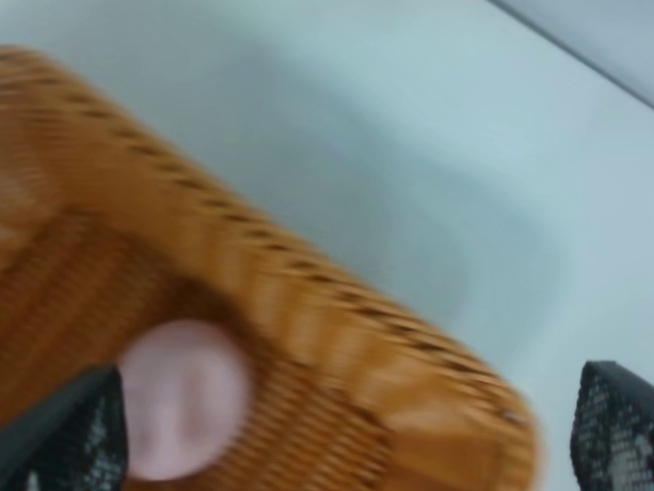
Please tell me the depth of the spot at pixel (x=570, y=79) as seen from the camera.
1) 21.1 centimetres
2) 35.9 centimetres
2)
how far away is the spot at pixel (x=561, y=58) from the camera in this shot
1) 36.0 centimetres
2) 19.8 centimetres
1)
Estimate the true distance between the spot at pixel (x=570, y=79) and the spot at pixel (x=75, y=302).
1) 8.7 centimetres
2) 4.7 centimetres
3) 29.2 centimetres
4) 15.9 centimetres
3)
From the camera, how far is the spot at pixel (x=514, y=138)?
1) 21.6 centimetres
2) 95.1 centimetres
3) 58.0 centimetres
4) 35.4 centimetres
4)
